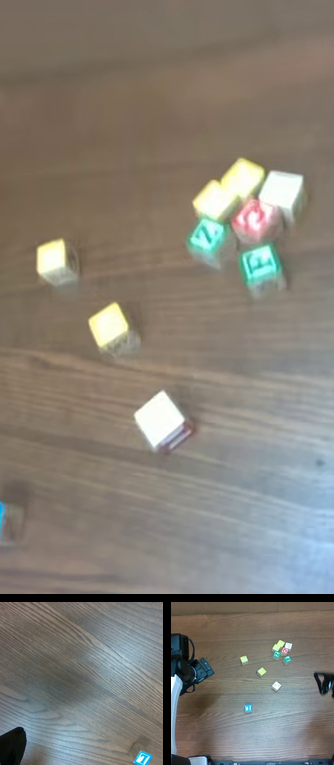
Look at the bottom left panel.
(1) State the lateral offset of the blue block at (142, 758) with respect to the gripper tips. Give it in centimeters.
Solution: 8.5 cm to the right
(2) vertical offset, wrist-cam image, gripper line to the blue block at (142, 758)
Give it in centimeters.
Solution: 19.2 cm down
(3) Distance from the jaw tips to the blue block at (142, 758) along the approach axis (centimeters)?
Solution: around 12.9 cm
